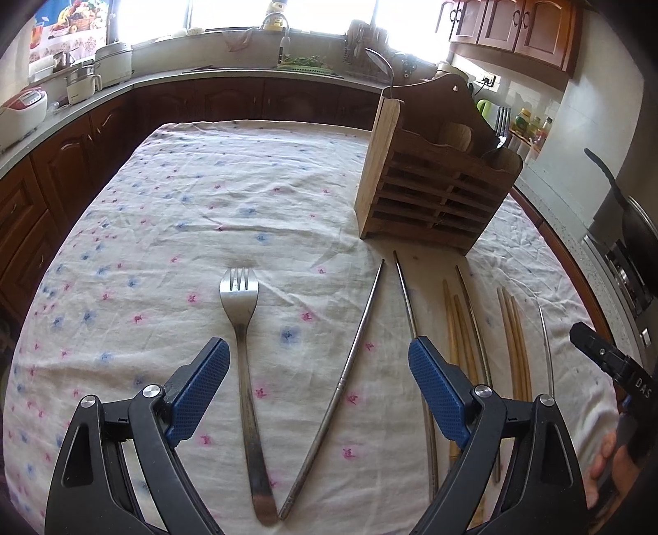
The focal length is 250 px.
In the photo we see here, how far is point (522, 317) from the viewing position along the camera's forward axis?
21.8 centimetres

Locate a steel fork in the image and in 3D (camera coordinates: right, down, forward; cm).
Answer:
(243, 362), at (-4.7, 5.9, 15.1)

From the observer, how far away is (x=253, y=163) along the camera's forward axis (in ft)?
1.040

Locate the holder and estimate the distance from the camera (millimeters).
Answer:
(432, 198), 215 millimeters

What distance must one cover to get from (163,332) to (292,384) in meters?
0.096

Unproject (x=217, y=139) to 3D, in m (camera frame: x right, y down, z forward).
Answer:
(-0.168, -0.221, 0.366)

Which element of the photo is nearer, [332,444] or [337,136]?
[332,444]

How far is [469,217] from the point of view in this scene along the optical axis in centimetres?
22.7

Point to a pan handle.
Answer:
(606,172)

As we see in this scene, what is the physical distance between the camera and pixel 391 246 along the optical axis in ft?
0.822

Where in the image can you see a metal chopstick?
(341, 384)

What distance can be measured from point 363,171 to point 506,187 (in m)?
0.157

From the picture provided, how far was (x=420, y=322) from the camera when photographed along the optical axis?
19.5 centimetres

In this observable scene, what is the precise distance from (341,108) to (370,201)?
1.075 metres

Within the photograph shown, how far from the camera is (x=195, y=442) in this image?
0.363 ft

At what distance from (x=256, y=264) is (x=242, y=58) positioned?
167.2cm

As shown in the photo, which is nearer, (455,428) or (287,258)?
(455,428)

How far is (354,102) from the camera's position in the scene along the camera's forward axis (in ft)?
3.307

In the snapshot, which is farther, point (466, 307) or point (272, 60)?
point (272, 60)

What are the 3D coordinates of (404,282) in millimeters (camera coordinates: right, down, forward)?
(80, 11, 221)

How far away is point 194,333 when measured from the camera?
0.515 feet
